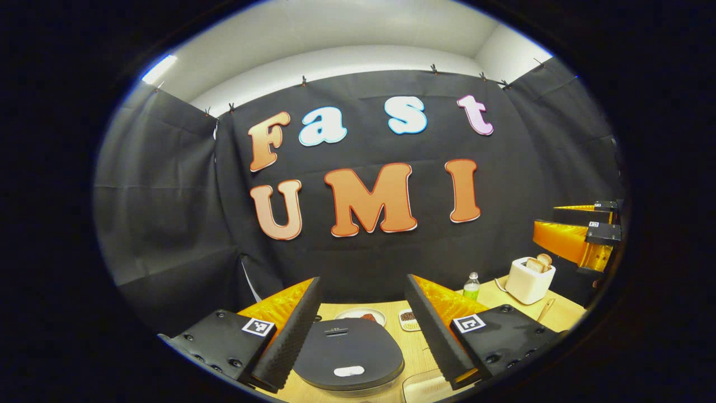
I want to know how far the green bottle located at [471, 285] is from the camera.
approximately 46.8 cm

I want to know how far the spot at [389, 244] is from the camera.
approximately 73.4 cm

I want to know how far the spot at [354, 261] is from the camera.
approximately 75.7 cm

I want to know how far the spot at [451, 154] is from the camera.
approximately 68.4 cm

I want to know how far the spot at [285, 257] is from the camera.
approximately 81.8 cm

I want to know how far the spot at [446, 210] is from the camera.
approximately 69.6 cm

